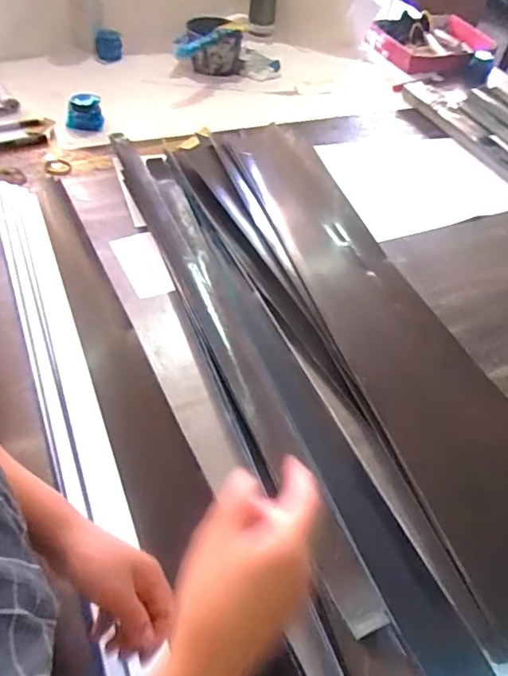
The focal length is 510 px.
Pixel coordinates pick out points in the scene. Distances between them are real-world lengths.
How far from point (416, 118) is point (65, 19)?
85.7 centimetres

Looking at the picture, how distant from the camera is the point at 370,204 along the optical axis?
4.918 ft

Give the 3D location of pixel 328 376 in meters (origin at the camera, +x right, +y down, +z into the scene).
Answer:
(0.102, 0.053, 0.698)

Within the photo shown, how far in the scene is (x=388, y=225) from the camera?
1.501 meters

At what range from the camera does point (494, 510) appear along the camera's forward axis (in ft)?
2.202

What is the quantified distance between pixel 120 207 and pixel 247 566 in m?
0.757

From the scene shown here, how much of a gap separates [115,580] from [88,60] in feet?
3.797

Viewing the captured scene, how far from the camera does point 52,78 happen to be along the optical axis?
1.116 metres

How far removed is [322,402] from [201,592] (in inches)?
15.05

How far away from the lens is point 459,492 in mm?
693

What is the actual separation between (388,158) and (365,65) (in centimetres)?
24.1

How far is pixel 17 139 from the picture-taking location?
1.018 m

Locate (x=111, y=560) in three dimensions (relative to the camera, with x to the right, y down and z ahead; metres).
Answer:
(-0.119, 0.187, 0.428)

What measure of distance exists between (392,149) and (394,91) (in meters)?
0.145

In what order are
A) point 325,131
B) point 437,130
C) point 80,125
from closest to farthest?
point 80,125
point 437,130
point 325,131

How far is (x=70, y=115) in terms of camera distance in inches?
41.26

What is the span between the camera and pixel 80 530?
431 millimetres

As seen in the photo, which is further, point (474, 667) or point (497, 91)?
point (497, 91)

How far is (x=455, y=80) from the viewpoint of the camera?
60.31 inches

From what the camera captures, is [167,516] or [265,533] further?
[167,516]

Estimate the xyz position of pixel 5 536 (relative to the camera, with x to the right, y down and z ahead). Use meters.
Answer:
(-0.163, 0.130, 0.335)

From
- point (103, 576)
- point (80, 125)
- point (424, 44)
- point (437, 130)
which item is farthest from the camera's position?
point (424, 44)

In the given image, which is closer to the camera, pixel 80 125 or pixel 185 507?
pixel 185 507
